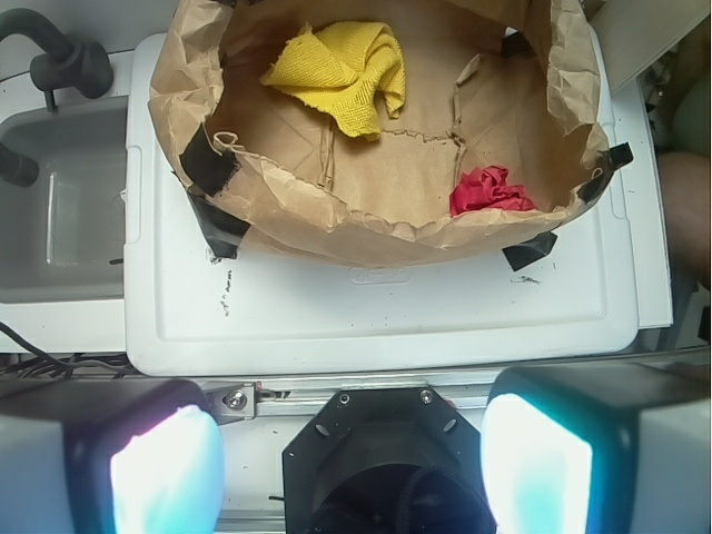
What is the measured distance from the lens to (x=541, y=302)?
28.6 centimetres

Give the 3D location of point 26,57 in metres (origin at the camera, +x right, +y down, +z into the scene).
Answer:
(-0.303, -0.209, 0.315)

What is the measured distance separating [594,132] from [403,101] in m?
0.149

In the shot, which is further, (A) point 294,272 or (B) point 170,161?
(A) point 294,272

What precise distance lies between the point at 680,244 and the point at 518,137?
0.238m

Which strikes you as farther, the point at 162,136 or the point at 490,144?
the point at 490,144

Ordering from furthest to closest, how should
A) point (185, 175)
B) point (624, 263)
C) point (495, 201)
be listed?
point (624, 263)
point (495, 201)
point (185, 175)

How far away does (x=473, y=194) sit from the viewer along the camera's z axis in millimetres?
251

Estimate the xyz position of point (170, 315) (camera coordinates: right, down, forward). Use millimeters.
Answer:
(-135, 35, 293)

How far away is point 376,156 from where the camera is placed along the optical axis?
0.297m

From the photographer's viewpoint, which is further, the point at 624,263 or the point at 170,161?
the point at 624,263

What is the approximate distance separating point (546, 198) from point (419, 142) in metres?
0.107

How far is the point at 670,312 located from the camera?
284 mm

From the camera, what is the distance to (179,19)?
0.193 meters

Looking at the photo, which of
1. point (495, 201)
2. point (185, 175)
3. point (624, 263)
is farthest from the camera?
point (624, 263)

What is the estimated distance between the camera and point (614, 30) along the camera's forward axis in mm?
270

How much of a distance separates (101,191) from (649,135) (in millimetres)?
481

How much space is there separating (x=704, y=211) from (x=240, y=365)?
466mm

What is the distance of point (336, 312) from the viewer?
0.289 m

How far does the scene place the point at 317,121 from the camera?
29.5 cm

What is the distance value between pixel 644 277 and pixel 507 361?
13.8 centimetres

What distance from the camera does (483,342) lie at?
28.2 cm

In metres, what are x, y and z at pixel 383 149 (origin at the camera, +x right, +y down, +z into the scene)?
(0.037, -0.100, 0.297)
